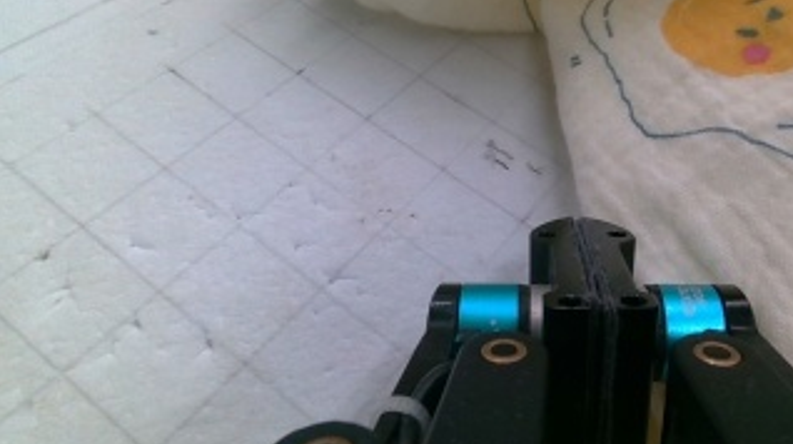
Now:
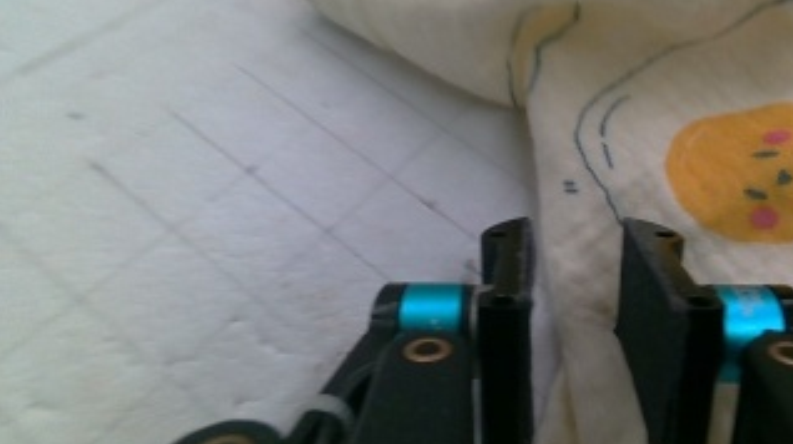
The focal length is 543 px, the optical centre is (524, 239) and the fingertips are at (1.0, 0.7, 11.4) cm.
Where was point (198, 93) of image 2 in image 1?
[253, 13]
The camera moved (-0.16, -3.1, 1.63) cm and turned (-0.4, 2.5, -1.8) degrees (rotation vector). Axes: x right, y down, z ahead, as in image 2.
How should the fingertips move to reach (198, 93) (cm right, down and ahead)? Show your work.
Same point in image 1: (253, 13)
Lens distortion: small
With the camera's turn undone = (253, 13) rotated by (0.4, -2.5, 1.8) degrees = (229, -6)
Disparity in y = -6 − 93 = -99 px
Pixels from centre = -6 − 239 = -245 px
Depth = (focal length × move down − pixels from centre × move ahead) / disparity = (543 × (-3.1) − (-245) × 1.63) / (-99) = (-1683.3 − (-399.35)) / (-99) = -1283.95 / (-99) = 13.0 cm
Right of the camera = (x − centre x) × depth / focal length = (198 − 524) × 13.0 / 543 = -7.8 cm
Down from the camera = (y − centre y) × depth / focal length = (93 − 239) × 13.0 / 543 = -3.5 cm
Offset = (right, down, depth) − fingertips = (-7.8, -3.5, 13.0) − (1.0, 0.7, 11.4) = (-8.8, -4.2, 1.6) cm
Between the fingers? no
